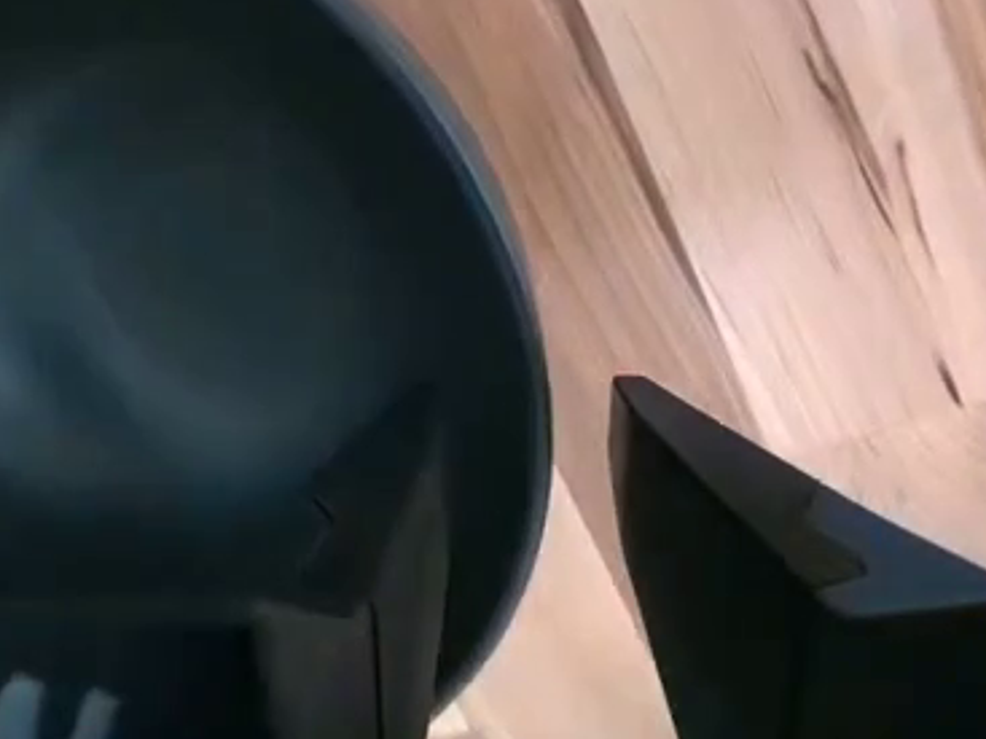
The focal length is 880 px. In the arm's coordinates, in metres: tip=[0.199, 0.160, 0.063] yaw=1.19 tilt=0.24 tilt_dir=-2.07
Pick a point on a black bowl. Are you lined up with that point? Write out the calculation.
Black bowl: at (49, 232)
Going straight down, the gripper lands at: (598, 241)
Error right in the image ≈ -0.099 m
Error up in the image ≈ 0.006 m
Image right, in the arm's axes = (cos(yaw), sin(yaw)) = (cos(1.19), sin(1.19)) = (0.372, 0.928)
Image up, in the arm's axes = (-sin(yaw), cos(yaw)) = (-0.928, 0.372)
Move = error right * image right + error up * image up = -0.099 * (0.372, 0.928) + 0.006 * (-0.928, 0.372) = (-0.042, -0.090) m
Goal = tip + move = (0.199, 0.160) + (-0.042, -0.090) = (0.157, 0.070) m
Distance to move = sqrt((-0.042)^2 + (-0.090)^2) = 0.099 m
Lined up (within 0.02 m)? 0.099 >= 0.02, so no
